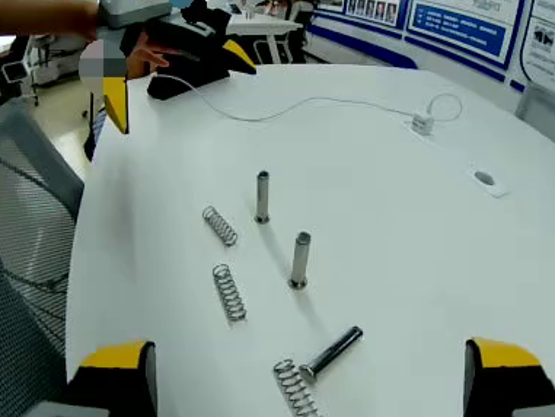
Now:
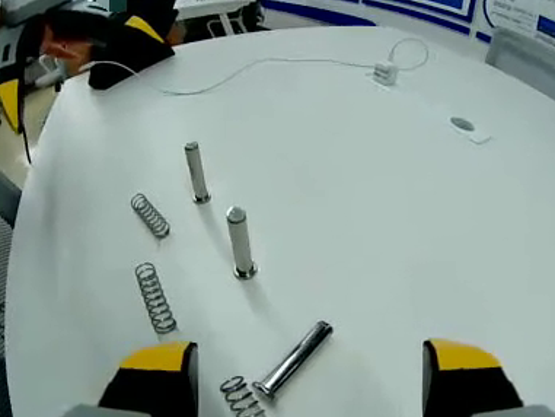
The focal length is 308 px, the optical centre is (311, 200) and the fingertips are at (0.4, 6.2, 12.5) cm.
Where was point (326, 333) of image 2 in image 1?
[358, 336]
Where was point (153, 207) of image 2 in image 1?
[223, 219]
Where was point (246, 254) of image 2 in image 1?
[302, 269]
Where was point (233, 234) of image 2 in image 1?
[298, 252]
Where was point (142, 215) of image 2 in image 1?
[211, 224]
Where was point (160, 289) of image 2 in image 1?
[234, 286]
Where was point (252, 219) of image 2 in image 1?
[312, 242]
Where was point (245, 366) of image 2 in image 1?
[294, 353]
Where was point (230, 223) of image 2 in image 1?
[298, 244]
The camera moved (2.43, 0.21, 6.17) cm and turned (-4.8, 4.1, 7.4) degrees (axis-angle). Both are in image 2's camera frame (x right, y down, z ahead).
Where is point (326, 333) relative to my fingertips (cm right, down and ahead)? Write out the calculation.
Same point in image 1: (358, 336)
Lens distortion: significant, but it mostly cancels in the depth
Corrected for the turn = (358, 336) rotated by (4.8, -4.1, -7.4) degrees = (349, 300)
Shift in y = 300 - 333 = -33 px
Pixels from centre = 300 - 200 = 100 px
Depth = (focal length * move down - pixels from centre * move ahead) / shift = (308 * 0.21 - 100 * 6.17) / (-33) = (64.68 - 617) / (-33) = -552.32 / (-33) = 16.7 cm
Right of the camera ~ 0.9 cm
Down from the camera ~ 7.7 cm
From the fingertips = (right, down, depth) - fingertips = (0.9, 7.7, 16.7) - (0.4, 6.2, 12.5) = (0.5, 1.5, 4.2) cm
If I closed now, would that point be between the fingertips? no
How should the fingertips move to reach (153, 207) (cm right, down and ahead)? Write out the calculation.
Same point in image 1: (223, 219)
Lens distortion: too large to triangulate
Depth ~ 24.0 cm
Right of the camera ~ -13.6 cm
Down from the camera ~ 0.6 cm
From the fingertips = (right, down, depth) - fingertips = (-13.6, 0.6, 24.0) - (0.4, 6.2, 12.5) = (-14.0, -5.6, 11.5) cm
If I closed now, would that point be between the fingertips? no
